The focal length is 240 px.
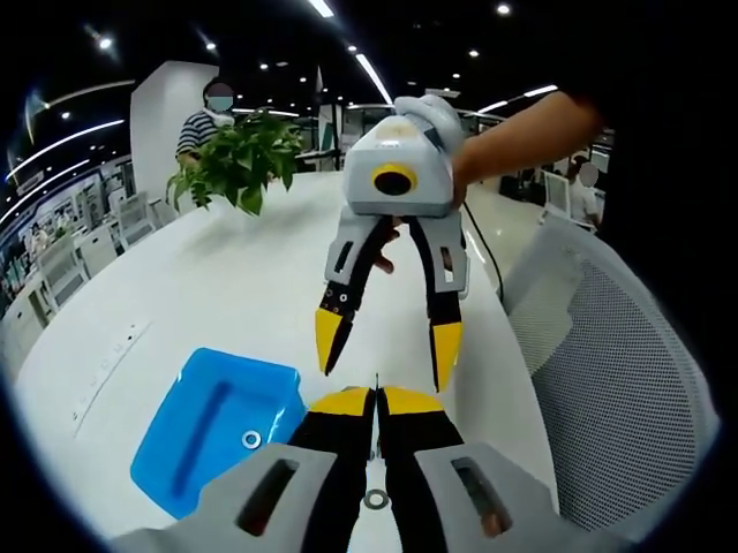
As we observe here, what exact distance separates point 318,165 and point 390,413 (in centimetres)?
263.0

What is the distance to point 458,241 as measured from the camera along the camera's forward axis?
0.563 feet

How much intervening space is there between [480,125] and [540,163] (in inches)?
248.47

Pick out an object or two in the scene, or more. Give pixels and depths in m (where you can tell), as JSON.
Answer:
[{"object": "thin tweezers", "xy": [377, 391]}, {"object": "container", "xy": [202, 442], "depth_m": 0.150}]

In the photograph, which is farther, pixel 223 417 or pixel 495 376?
pixel 495 376

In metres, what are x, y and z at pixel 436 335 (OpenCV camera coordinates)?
(0.042, 0.039, 0.157)

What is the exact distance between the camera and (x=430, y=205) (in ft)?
0.529

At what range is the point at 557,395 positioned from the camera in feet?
0.689

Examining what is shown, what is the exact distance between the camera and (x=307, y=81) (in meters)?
3.572

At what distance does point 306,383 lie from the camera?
0.233 m

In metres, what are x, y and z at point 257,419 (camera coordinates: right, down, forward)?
(-0.113, 0.138, 0.187)

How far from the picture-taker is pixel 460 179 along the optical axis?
0.724ft

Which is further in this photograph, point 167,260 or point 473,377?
point 167,260

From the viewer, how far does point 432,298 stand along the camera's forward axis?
0.166 metres

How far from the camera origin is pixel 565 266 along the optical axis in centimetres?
27.0

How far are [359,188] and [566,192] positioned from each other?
2142 millimetres

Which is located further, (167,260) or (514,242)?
(514,242)

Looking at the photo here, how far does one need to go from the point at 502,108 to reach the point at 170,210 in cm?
675.2
